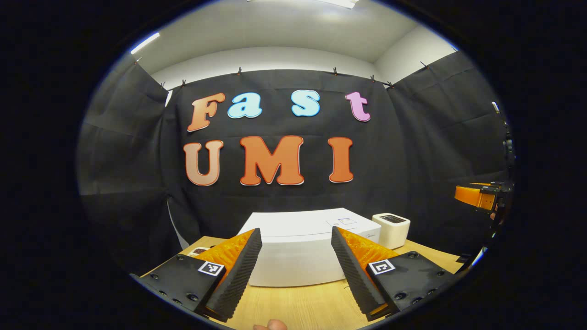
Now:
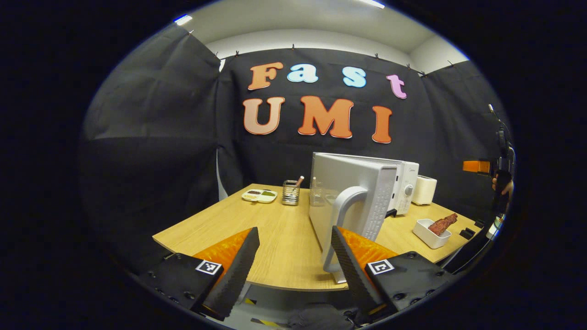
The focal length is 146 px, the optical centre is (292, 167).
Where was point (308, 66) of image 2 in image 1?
[252, 96]
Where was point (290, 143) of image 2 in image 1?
[235, 195]
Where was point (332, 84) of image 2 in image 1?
[278, 116]
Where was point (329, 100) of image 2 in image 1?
[274, 139]
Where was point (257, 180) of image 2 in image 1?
[211, 231]
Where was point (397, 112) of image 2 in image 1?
[359, 141]
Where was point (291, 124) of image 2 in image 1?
[233, 173]
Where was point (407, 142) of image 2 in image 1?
[373, 175]
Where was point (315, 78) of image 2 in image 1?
[259, 110]
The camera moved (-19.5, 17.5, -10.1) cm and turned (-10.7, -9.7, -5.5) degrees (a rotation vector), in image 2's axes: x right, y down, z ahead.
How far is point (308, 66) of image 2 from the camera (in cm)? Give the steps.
In image 1: (252, 96)
Lens distortion: too large to triangulate
Depth ~ 87.3 cm
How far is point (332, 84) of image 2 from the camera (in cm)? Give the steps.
In image 1: (278, 116)
Lens distortion: too large to triangulate
Depth ~ 86.7 cm
